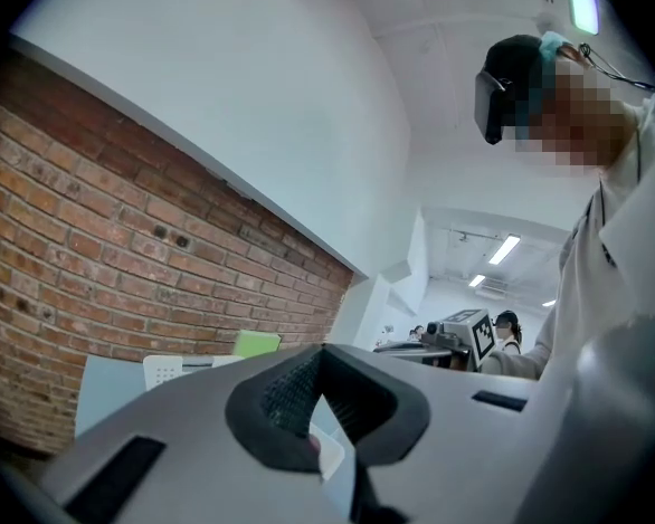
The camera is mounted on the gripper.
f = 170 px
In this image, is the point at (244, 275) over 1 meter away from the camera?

nope

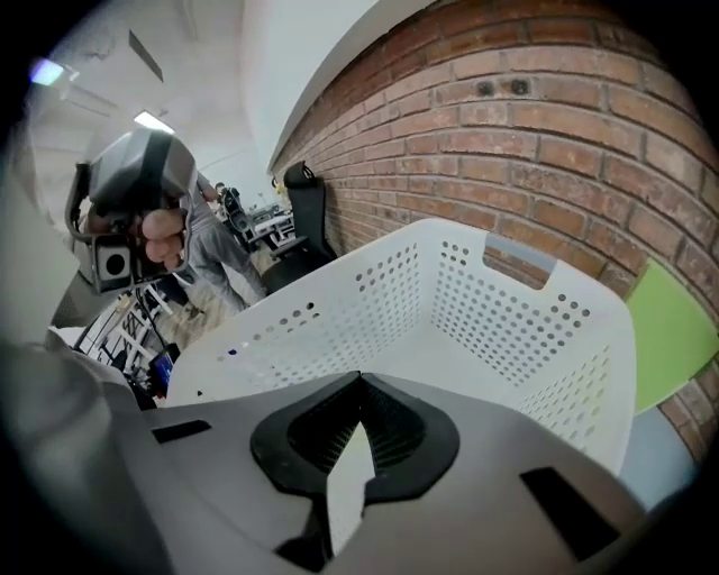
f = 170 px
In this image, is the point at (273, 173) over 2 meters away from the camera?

yep

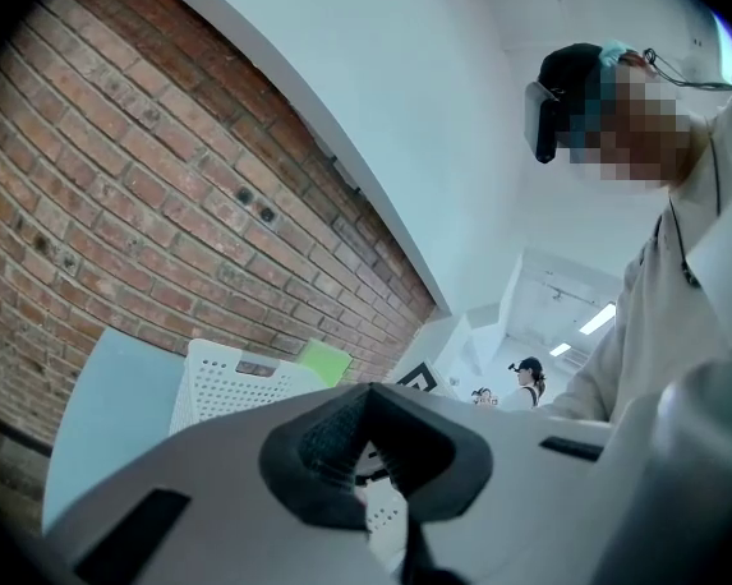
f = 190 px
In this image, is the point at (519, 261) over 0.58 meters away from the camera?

yep

